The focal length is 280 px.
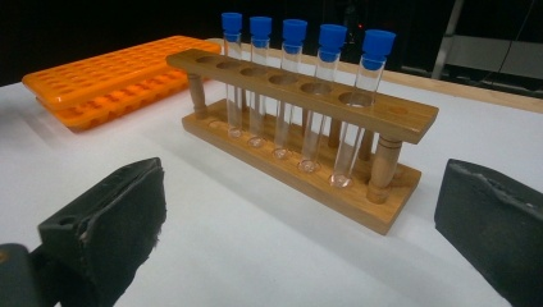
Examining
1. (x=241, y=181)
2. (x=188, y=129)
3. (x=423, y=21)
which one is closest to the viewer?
(x=241, y=181)

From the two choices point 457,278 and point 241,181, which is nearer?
point 457,278

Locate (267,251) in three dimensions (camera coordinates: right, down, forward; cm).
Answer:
(-0.3, 6.7, 18.9)

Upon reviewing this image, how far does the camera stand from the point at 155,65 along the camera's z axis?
0.372m

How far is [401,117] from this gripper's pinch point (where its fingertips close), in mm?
83

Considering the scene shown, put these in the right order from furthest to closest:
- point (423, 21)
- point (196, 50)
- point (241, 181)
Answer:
point (423, 21) > point (196, 50) > point (241, 181)

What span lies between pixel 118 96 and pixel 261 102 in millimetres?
228

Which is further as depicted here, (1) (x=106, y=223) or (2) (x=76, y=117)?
(2) (x=76, y=117)

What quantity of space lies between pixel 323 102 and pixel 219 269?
0.126 m

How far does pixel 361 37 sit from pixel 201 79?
1.966 meters

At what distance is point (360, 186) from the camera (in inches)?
8.44

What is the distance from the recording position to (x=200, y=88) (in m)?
0.289

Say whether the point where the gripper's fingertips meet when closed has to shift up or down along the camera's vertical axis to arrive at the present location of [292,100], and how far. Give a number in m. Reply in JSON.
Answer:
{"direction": "up", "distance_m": 0.043}

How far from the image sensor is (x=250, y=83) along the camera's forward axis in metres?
0.212

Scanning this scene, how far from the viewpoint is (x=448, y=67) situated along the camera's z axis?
6.169 ft

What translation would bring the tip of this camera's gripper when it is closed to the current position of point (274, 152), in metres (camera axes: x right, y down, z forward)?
(-0.005, -0.007, 0.139)

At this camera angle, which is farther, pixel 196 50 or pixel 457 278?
pixel 196 50

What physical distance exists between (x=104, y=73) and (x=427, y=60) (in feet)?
7.232

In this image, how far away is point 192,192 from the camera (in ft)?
0.784

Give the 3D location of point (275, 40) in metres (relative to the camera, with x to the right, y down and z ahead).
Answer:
(0.032, -0.718, 1.764)

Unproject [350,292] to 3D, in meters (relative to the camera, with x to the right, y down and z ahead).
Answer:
(0.047, 0.082, 0.164)

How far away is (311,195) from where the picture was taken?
0.225 meters

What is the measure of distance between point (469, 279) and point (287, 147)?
0.156 metres

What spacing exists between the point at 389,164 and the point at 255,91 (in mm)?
109

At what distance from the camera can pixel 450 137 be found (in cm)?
28.7

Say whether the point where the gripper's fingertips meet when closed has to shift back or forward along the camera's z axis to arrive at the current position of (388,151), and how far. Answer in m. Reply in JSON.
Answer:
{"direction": "forward", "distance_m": 0.059}

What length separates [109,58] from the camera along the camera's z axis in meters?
0.407
